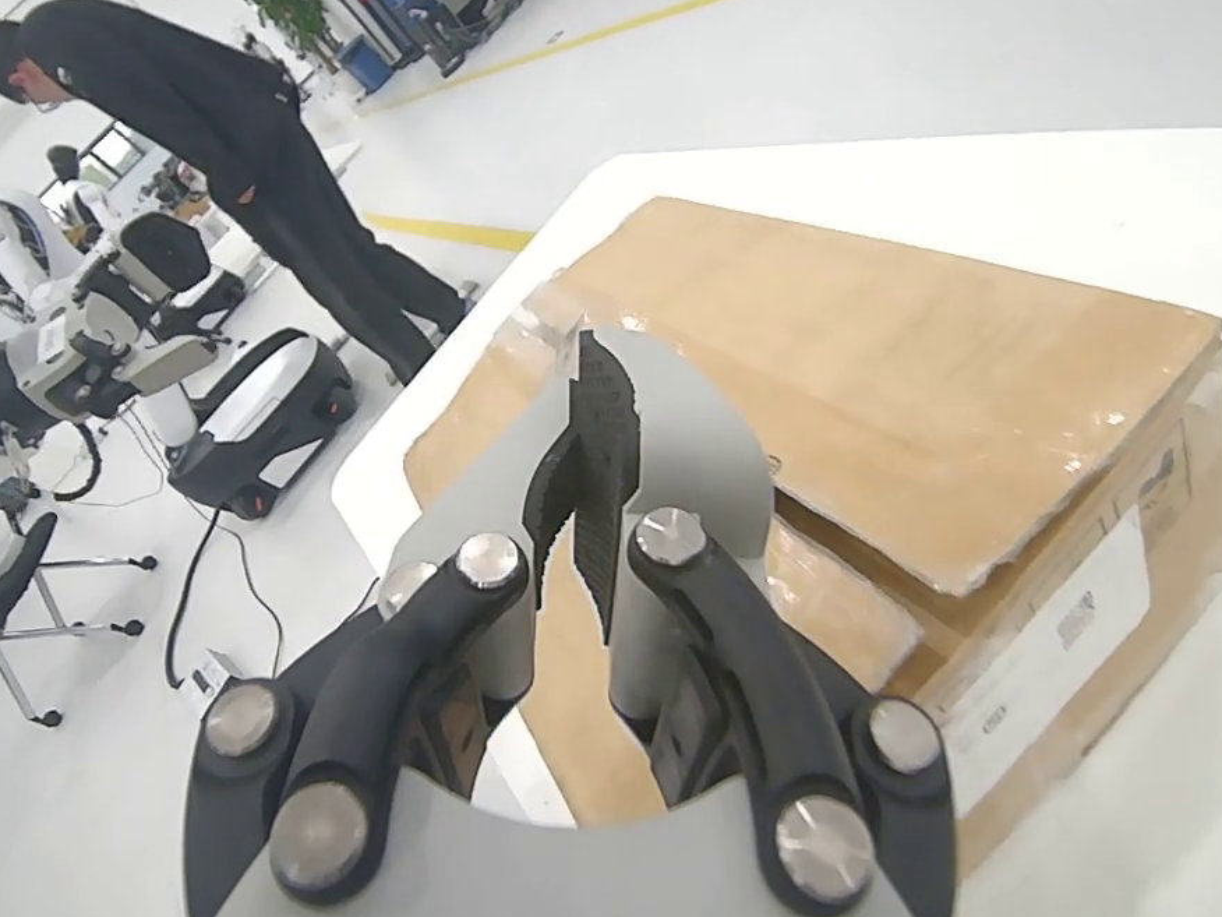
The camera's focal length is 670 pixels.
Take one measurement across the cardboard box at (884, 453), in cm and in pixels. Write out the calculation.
Actual size ≈ 33.5 cm
Endpoints: (590, 253), (1170, 649)
Size in pixels = √((1170 − 590)² + (649 − 253)²) = 702 px
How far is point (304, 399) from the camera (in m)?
2.259
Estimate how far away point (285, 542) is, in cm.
215.7
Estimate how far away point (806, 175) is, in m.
0.617
